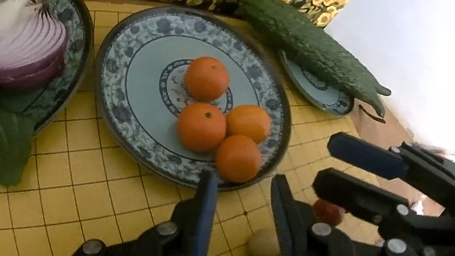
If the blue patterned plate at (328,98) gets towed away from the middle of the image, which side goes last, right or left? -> left
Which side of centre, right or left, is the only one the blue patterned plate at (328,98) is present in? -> right
